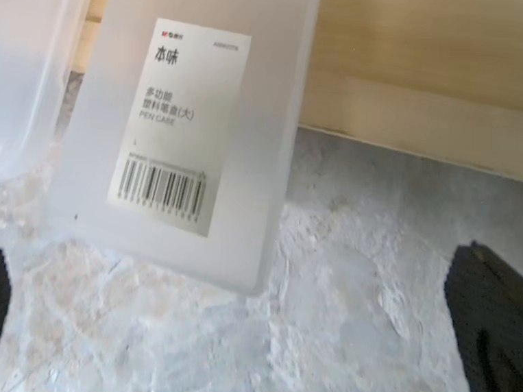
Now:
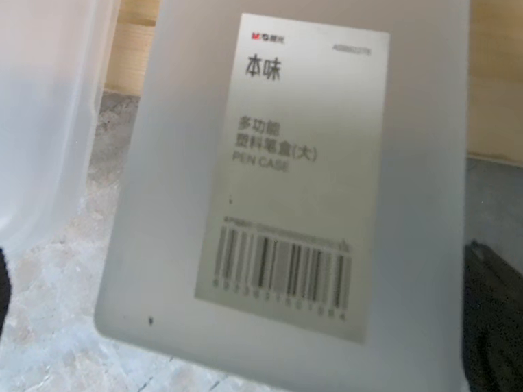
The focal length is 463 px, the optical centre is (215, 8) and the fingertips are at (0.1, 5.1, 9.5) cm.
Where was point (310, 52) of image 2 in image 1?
[198, 46]
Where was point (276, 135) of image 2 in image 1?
[169, 101]
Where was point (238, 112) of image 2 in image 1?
[146, 84]
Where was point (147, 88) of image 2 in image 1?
[90, 66]
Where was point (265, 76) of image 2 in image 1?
[167, 61]
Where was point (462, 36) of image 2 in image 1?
[305, 41]
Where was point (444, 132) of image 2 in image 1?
[280, 105]
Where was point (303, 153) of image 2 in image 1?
[184, 114]
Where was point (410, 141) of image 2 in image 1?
[255, 109]
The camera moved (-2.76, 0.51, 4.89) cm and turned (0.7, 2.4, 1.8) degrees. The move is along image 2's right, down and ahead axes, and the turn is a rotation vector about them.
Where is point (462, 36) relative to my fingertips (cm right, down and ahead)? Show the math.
Same point in image 1: (305, 41)
Lens distortion: small
With the camera's turn undone = (305, 41) rotated by (-0.7, -2.4, -1.8) degrees = (286, 44)
Shift in x = 286 - 462 = -176 px
Pixels from centre = 286 - 215 = 71 px
Depth = (focal length * move right - pixels from centre * move ahead) / shift = (463 * (-2.76) - 71 * 4.89) / (-176) = (-1277.88 - 347.19) / (-176) = -1625.07 / (-176) = 9.2 cm
Right of the camera = (x - centre x) * depth / focal length = (462 - 215) * 9.2 / 463 = 4.9 cm
Down from the camera = (y - centre y) * depth / focal length = (36 - 8) * 9.2 / 463 = 0.6 cm
Offset = (right, down, depth) - fingertips = (4.9, 0.6, 9.2) - (0.1, 5.1, 9.5) = (4.8, -4.5, -0.3) cm
Between the fingers? no
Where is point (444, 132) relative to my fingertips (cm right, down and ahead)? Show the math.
Same point in image 1: (280, 105)
Lens distortion: small
With the camera's turn undone = (280, 105) rotated by (-0.7, -2.4, -1.8) degrees = (264, 109)
Shift in x = 264 - 444 = -180 px
Pixels from centre = 264 - 215 = 49 px
Depth = (focal length * move right - pixels from centre * move ahead) / shift = (463 * (-2.76) - 49 * 4.89) / (-180) = (-1277.88 - 239.61) / (-180) = -1517.49 / (-180) = 8.4 cm
Right of the camera ~ 4.2 cm
Down from the camera ~ 2.1 cm
Offset = (right, down, depth) - fingertips = (4.2, 2.1, 8.4) - (0.1, 5.1, 9.5) = (4.1, -3.0, -1.1) cm
Between the fingers? no
